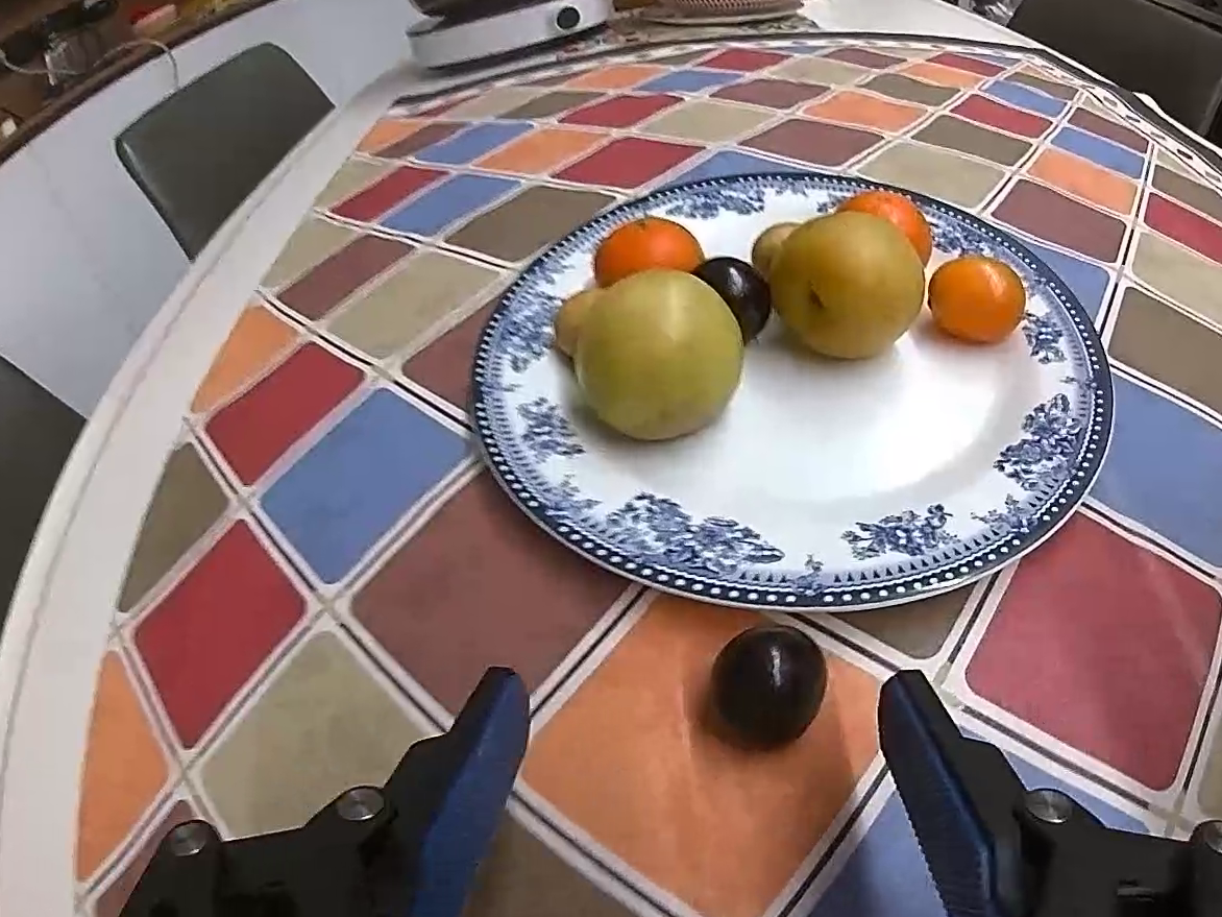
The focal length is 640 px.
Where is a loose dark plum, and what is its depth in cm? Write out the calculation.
Pixel: (770, 688)
Endpoints: (754, 750), (779, 625)
Size in the image = √((779 - 754)² + (750 - 625)²) = 127 px
True size ≈ 2.7 cm
Distance from the camera = focal length · true size / size in the image = 640 · 2.7 / 127 = 13.6 cm
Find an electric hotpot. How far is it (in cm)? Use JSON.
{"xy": [511, 3], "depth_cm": 50.2}
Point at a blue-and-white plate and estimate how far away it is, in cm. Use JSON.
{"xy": [918, 475], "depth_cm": 17.5}
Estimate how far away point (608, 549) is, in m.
0.158
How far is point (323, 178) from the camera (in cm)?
39.8
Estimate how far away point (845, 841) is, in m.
0.124
